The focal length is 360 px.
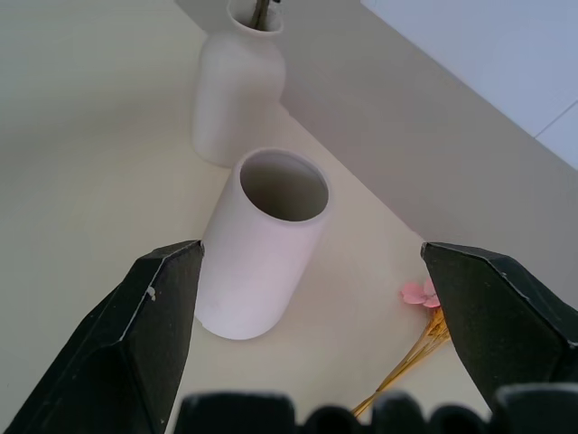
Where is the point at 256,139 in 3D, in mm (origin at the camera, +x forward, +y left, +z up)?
(370, 29, 80)

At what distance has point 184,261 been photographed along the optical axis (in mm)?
85

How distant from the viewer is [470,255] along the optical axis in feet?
0.26

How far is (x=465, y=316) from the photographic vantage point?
83 mm

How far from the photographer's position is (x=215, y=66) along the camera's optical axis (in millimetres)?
292

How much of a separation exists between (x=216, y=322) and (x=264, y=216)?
118 mm

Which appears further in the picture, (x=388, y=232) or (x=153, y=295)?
(x=388, y=232)

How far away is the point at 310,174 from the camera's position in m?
0.22

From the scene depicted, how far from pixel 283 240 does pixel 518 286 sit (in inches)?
5.26

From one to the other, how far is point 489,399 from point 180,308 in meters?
0.07

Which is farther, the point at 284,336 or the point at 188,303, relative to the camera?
the point at 284,336

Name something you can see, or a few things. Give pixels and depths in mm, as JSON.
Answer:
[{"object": "wide vase", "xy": [265, 239], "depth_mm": 193}]

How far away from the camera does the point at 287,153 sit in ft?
0.70

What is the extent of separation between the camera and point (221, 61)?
288 mm

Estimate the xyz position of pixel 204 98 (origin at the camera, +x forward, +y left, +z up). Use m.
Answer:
(0.314, 0.071, 0.105)

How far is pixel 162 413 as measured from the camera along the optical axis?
6.9 cm

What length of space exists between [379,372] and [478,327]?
0.850ft
